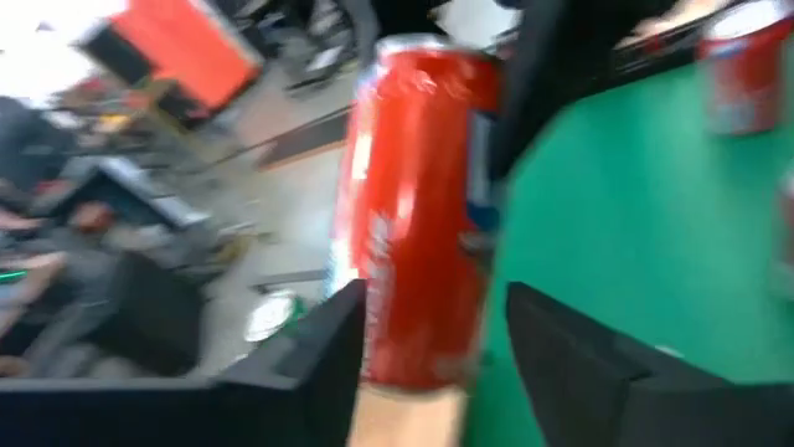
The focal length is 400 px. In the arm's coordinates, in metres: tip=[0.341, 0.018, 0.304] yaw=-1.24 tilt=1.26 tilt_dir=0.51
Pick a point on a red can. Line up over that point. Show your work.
Red can: at (401, 222)
Going straight down, the gripper lands: below the image
Gap right in the image ~ -0.008 m
Gap up in the image ~ 0.029 m
Image right, in the arm's axes = (cos(yaw), sin(yaw)) = (cos(-1.24), sin(-1.24)) = (0.325, -0.946)
Image up, in the arm's axes = (-sin(yaw), cos(yaw)) = (0.946, 0.325)
Move = gap right * image right + gap up * image up = -0.008 * (0.325, -0.946) + 0.029 * (0.946, 0.325) = (0.025, 0.017) m
Goal = tip + move = (0.341, 0.018) + (0.025, 0.017) = (0.366, 0.035) m
Distance to move = sqrt(0.025**2 + 0.017**2) = 0.030 m
Lined up before moving (within 0.02 m)? 0.030 >= 0.02, so no
